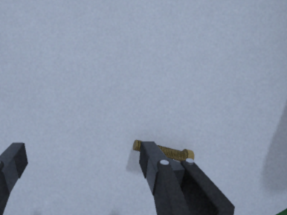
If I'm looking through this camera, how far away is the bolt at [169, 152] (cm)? The depth is 17.4 cm.
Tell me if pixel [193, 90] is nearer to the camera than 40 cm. yes
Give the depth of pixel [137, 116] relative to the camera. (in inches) 6.7 in, roughly.
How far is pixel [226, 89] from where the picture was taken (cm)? That's 18.0 cm.
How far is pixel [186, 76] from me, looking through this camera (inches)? It's 6.6 in away.
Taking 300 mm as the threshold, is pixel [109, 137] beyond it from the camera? no
